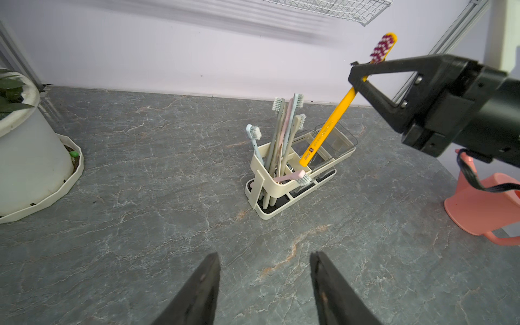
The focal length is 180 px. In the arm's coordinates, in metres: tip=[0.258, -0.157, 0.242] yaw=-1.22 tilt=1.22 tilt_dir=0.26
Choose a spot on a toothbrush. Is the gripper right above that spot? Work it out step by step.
Toothbrush: pixel (389, 39)
Where the gripper would land: (225, 311)
Offset right in the picture: about 0.104 m
Offset up in the picture: about 0.165 m
Picture right, in the arm's axes = (cos(yaw), sin(yaw)) = (cos(-1.22), sin(-1.22)) = (0.344, -0.939)
Picture up, in the arm's axes = (-sin(yaw), cos(yaw)) = (0.939, 0.344)
Move = offset right * picture right + offset up * picture up = 0.104 * (0.344, -0.939) + 0.165 * (0.939, 0.344) = (0.191, -0.041) m
New position = tip + move = (0.258, -0.157) + (0.191, -0.041) = (0.449, -0.198) m
Length of the move = sqrt(0.191^2 + (-0.041)^2) = 0.195 m
Lined up (within 0.02 m)? 0.195 >= 0.02, so no
